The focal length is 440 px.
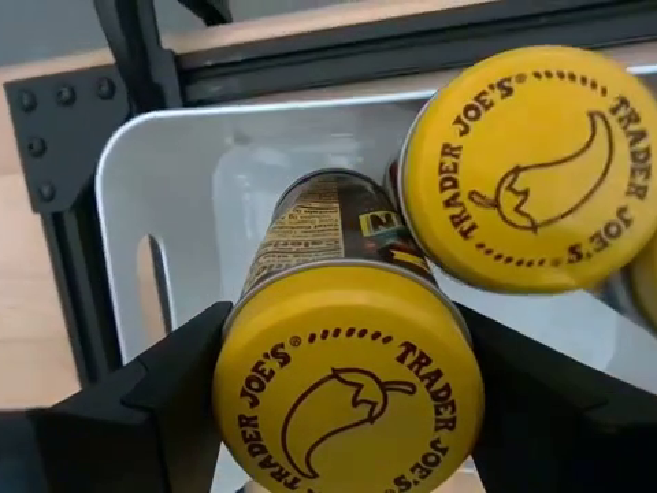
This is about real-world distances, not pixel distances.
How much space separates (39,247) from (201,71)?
5.21 inches

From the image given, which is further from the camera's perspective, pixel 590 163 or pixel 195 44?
pixel 195 44

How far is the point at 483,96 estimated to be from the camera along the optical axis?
8.4cm

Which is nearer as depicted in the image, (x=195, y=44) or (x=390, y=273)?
(x=390, y=273)

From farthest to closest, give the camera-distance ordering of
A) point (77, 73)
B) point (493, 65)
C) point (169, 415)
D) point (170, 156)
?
1. point (77, 73)
2. point (170, 156)
3. point (493, 65)
4. point (169, 415)

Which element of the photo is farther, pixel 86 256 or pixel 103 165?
pixel 86 256

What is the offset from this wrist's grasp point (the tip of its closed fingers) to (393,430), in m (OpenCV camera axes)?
(0.010, 0.011, -0.035)

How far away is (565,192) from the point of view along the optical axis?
0.09 metres

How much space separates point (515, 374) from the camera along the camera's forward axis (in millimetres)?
73

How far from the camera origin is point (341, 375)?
7.2cm

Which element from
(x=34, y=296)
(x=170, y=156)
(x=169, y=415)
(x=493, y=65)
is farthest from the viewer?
(x=34, y=296)

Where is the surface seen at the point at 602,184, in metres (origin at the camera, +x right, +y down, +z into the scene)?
(0.050, -0.011, 0.084)

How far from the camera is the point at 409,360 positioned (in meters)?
0.07

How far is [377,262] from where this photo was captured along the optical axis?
0.258 ft

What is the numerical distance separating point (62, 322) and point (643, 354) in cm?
28.9

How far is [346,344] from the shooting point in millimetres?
70

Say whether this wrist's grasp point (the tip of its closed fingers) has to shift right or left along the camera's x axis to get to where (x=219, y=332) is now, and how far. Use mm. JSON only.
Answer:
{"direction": "left", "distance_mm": 22}

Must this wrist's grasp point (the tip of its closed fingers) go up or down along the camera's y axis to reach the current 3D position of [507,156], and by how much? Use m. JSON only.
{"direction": "up", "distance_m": 0.037}

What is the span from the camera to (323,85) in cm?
18.9

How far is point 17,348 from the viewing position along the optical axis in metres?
0.24

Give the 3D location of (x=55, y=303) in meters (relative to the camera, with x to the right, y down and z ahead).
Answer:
(-0.151, 0.031, 0.232)

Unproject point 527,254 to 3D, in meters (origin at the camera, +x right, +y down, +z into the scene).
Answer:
(0.037, 0.001, 0.087)

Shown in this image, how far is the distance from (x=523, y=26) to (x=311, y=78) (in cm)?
8.4

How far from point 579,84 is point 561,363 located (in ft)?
0.16

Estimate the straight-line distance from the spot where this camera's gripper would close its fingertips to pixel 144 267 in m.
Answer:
0.08

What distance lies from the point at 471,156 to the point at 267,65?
131mm
